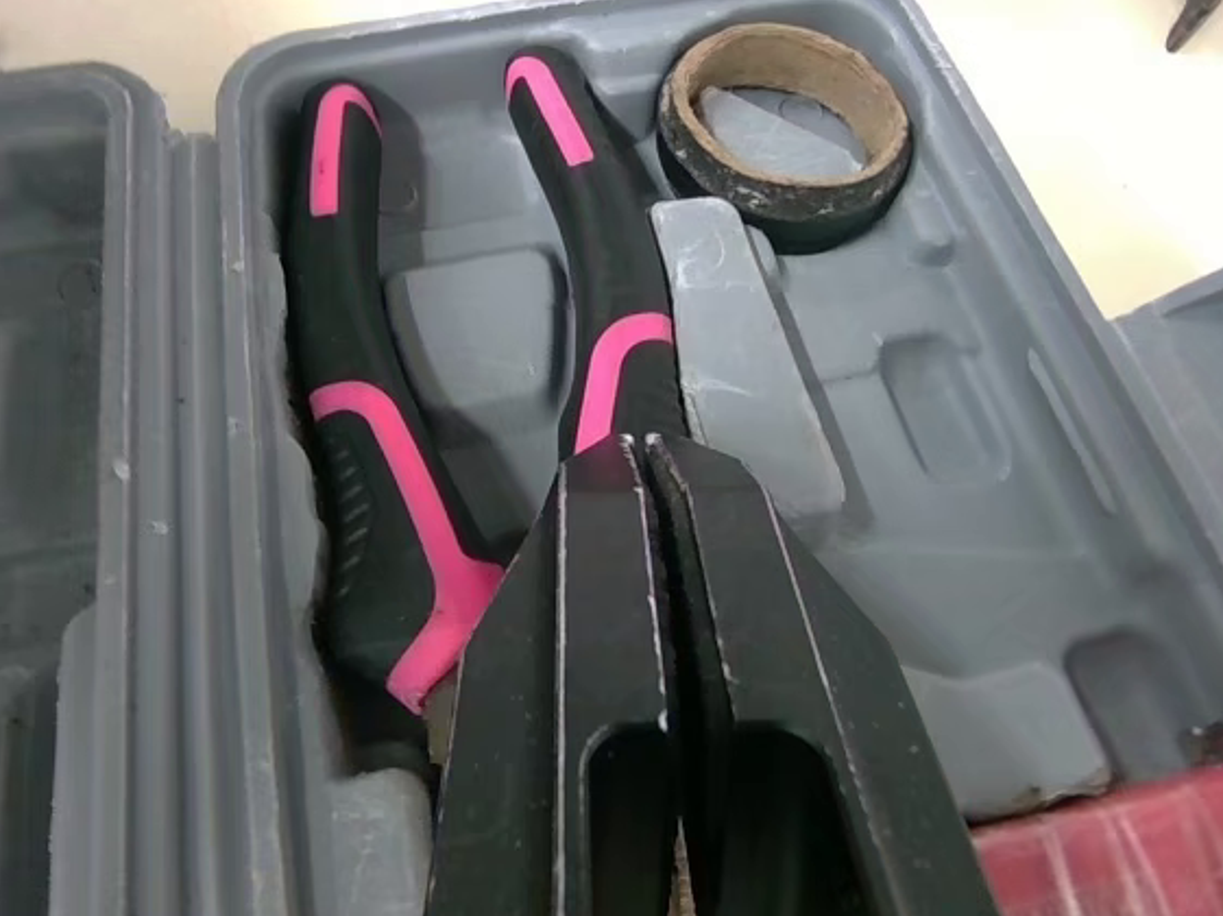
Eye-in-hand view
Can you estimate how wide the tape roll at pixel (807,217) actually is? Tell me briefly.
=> Looks like 1.7 in.
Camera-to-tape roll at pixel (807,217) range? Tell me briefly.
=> Somewhere near 5.3 in.
